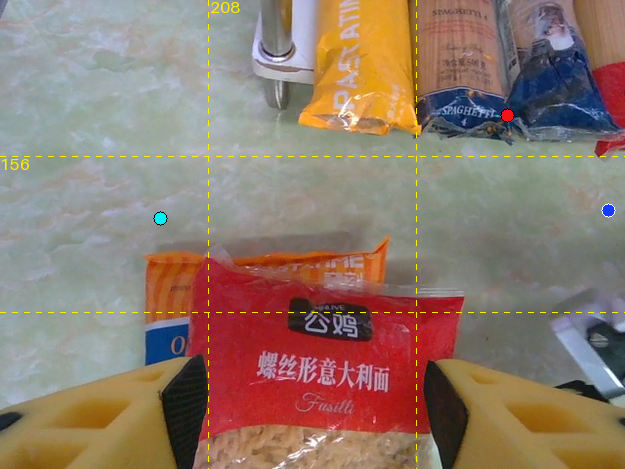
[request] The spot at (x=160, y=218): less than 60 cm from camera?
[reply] yes
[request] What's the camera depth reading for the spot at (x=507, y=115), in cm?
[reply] 27.9
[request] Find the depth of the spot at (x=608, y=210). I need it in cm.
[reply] 36.7
